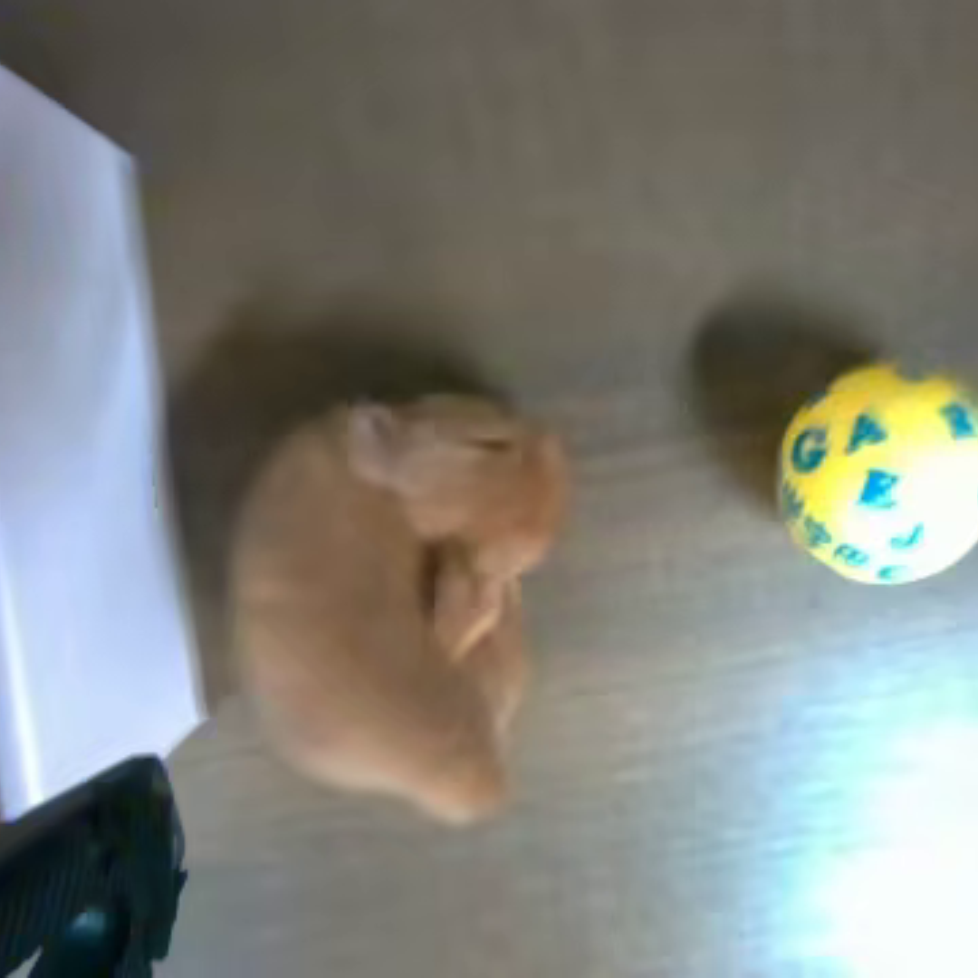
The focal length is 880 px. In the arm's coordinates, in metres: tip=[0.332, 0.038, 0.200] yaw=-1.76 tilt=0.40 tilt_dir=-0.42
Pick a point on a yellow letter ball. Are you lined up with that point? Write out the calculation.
Yellow letter ball: at (889, 465)
Spot straight below the gripper: (544, 568)
Gap right in the image ≈ 0.092 m
Gap up in the image ≈ 0.035 m
Image right, in the arm's axes = (cos(yaw), sin(yaw)) = (cos(-1.76), sin(-1.76)) = (-0.188, -0.982)
Image up, in the arm's axes = (-sin(yaw), cos(yaw)) = (0.982, -0.188)
Move = gap right * image right + gap up * image up = 0.092 * (-0.188, -0.982) + 0.035 * (0.982, -0.188) = (0.017, -0.097) m
New position = tip + move = (0.332, 0.038) + (0.017, -0.097) = (0.349, -0.059) m
Length of the move = sqrt(0.017^2 + (-0.097)^2) = 0.098 m
Lined up (within 0.02 m)? 0.098 >= 0.02, so no
